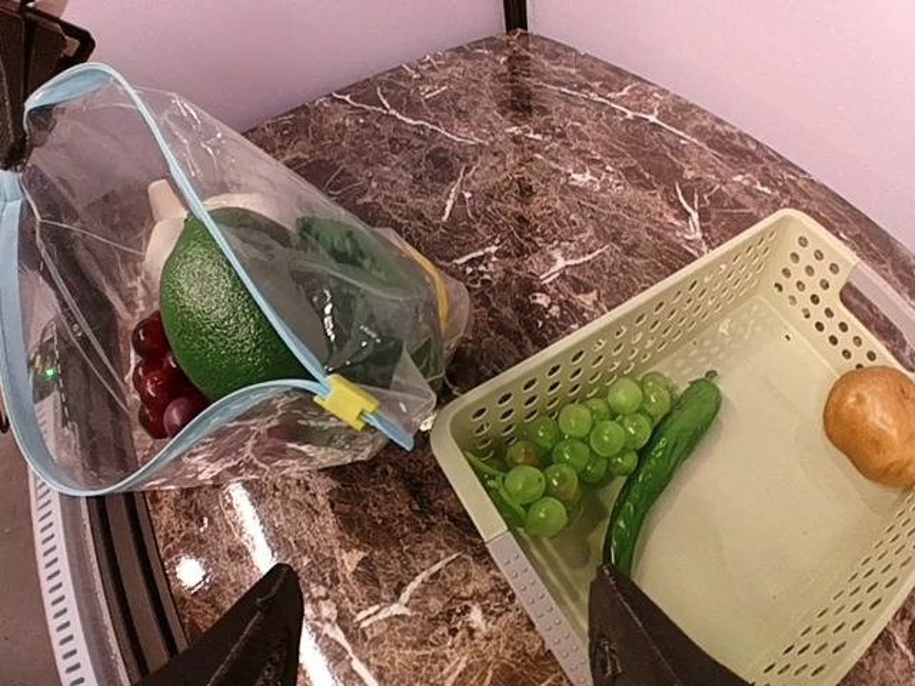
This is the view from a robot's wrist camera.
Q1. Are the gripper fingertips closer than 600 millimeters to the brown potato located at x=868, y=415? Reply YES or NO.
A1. YES

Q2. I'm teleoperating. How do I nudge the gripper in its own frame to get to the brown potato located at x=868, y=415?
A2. right by 253 millimeters; down by 44 millimeters; forward by 115 millimeters

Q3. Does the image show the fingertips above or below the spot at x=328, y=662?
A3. above

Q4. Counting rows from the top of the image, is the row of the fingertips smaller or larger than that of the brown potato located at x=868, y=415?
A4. larger

